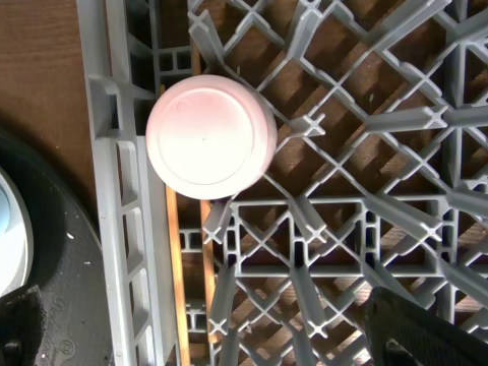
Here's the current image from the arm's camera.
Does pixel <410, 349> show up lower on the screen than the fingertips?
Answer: yes
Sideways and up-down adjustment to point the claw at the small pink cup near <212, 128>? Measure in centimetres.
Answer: 0.6 cm right; 3.1 cm up
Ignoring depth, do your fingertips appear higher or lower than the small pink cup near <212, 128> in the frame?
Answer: lower
